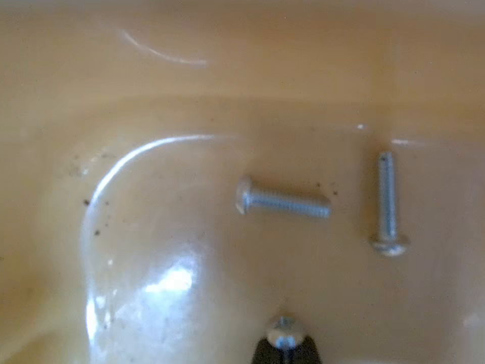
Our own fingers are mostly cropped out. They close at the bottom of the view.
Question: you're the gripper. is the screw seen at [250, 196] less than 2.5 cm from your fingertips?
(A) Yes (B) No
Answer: (B)

